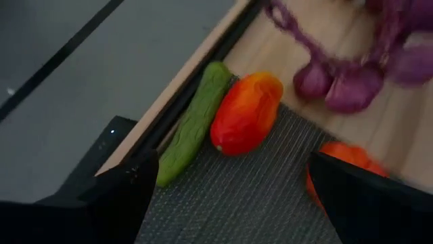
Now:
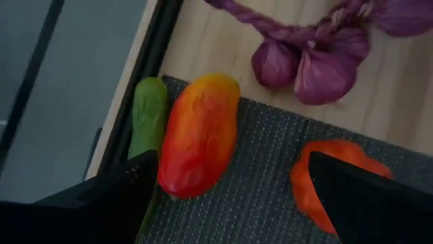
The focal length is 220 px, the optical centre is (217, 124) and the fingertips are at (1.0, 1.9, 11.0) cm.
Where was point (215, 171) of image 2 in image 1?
[256, 137]
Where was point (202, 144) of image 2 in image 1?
[256, 112]
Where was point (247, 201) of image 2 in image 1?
[265, 182]
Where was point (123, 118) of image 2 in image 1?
[186, 86]
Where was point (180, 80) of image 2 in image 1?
[235, 75]
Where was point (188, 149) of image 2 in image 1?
[244, 113]
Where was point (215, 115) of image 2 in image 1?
[267, 98]
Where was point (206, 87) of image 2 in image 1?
[264, 77]
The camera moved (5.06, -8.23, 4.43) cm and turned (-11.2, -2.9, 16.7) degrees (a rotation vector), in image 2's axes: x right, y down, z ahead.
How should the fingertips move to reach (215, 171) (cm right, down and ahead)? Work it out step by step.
Match in image 1: (256, 137)
Lens distortion: small
Corrected for the turn = (256, 137) rotated by (11.2, 2.9, -16.7) degrees = (264, 81)
Disparity in y = 81 - 171 = -90 px
Pixels from centre = 81 - 124 = -43 px
Depth = (focal length × move down - pixels from centre × move ahead) / disparity = (220 × (-8.23) - (-43) × 4.43) / (-90) = (-1810.6 - (-190.49)) / (-90) = -1620.11 / (-90) = 18.0 cm
Right of the camera = (x - centre x) × depth / focal length = (215 - 217) × 18.0 / 220 = -0.2 cm
Down from the camera = (y - centre y) × depth / focal length = (171 - 124) × 18.0 / 220 = 3.8 cm
From the fingertips = (right, down, depth) - fingertips = (-0.2, 3.8, 18.0) - (1.0, 1.9, 11.0) = (-1.2, 1.9, 7.0) cm
If I closed now, would that point be between the fingertips? no
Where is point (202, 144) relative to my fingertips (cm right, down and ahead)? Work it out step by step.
Match in image 1: (256, 112)
Lens distortion: small
Corrected for the turn = (256, 112) rotated by (11.2, 2.9, -16.7) degrees = (257, 55)
Disparity in y = 55 - 144 = -89 px
Pixels from centre = 55 - 124 = -69 px
Depth = (focal length × move down - pixels from centre × move ahead) / disparity = (220 × (-8.23) - (-69) × 4.43) / (-89) = (-1810.6 - (-305.67)) / (-89) = -1504.93 / (-89) = 16.9 cm
Right of the camera = (x - centre x) × depth / focal length = (202 - 217) × 16.9 / 220 = -1.2 cm
Down from the camera = (y - centre y) × depth / focal length = (144 - 124) × 16.9 / 220 = 1.5 cm
From the fingertips = (right, down, depth) - fingertips = (-1.2, 1.5, 16.9) - (1.0, 1.9, 11.0) = (-2.2, -0.4, 5.9) cm
If I closed now, would that point be between the fingertips? no
